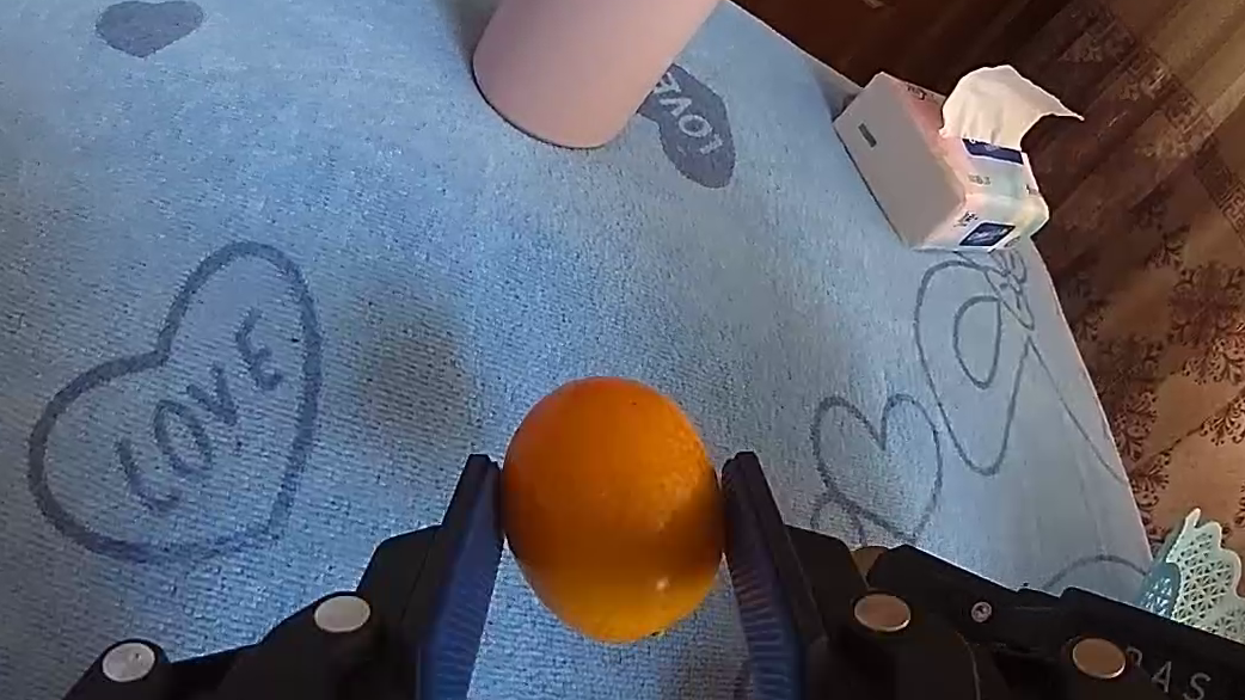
1. Check whether the width of the large orange at pixel <608, 491> is under 2 inches.
Yes.
2. Between the large orange at pixel <608, 491> and the tissue pack at pixel <940, 184>, what's closest to the camera? Answer in a sentence.
I'd say the large orange.
